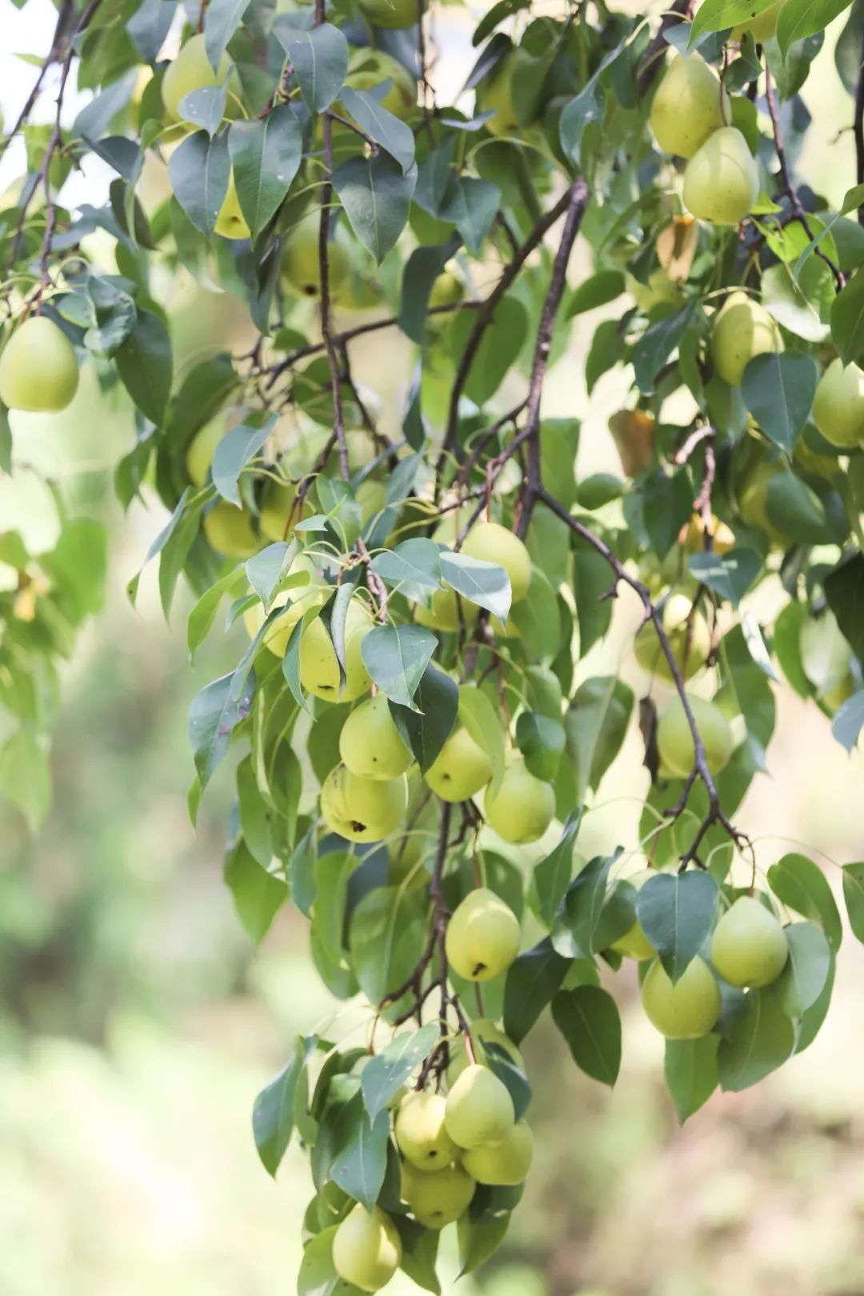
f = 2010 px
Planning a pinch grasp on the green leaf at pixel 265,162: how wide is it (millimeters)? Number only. 43
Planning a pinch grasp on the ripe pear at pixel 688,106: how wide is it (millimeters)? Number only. 52
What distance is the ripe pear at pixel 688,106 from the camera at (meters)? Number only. 1.346
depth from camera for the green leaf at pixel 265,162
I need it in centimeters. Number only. 127.1
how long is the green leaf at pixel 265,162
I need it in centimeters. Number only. 8.6
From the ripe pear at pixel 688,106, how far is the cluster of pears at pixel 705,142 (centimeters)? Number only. 2.8
